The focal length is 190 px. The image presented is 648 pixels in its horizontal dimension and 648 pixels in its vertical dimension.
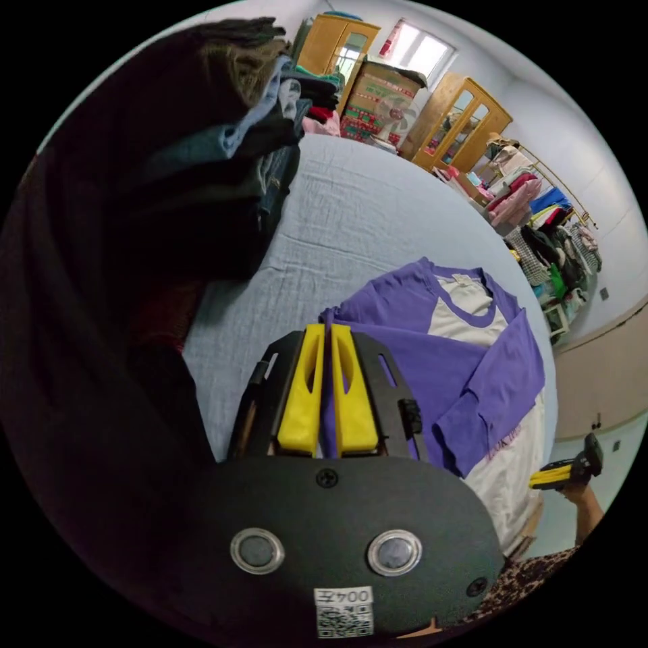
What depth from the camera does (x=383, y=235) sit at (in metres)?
0.281

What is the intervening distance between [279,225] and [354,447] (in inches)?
10.27

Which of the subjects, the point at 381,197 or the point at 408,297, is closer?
the point at 408,297

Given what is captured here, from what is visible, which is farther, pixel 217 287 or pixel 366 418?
pixel 217 287

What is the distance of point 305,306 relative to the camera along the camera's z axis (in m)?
0.203

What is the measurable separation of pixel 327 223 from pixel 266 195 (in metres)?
0.134

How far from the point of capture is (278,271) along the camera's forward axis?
209mm

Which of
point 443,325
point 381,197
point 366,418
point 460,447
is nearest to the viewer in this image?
point 366,418

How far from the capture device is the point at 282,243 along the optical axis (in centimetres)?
22.3

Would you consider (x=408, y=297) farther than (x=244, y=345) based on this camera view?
Yes

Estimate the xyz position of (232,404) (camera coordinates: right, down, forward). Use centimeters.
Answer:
(-8.5, 6.8, 15.4)

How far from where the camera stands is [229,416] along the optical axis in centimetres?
14.9

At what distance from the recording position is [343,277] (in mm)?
229

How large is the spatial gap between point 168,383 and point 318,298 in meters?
0.168

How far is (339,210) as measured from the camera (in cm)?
27.4

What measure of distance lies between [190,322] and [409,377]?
240 mm

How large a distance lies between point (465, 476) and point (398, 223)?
415 mm

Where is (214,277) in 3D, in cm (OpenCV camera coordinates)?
(-11.9, -5.6, 18.1)

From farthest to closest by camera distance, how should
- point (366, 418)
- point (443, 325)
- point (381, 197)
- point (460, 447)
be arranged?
point (381, 197)
point (443, 325)
point (460, 447)
point (366, 418)

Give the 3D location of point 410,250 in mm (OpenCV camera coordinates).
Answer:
(141, -132, 286)

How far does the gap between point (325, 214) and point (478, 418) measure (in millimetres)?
363

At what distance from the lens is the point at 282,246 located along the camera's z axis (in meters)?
0.221

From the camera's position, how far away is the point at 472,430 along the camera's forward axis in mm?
179
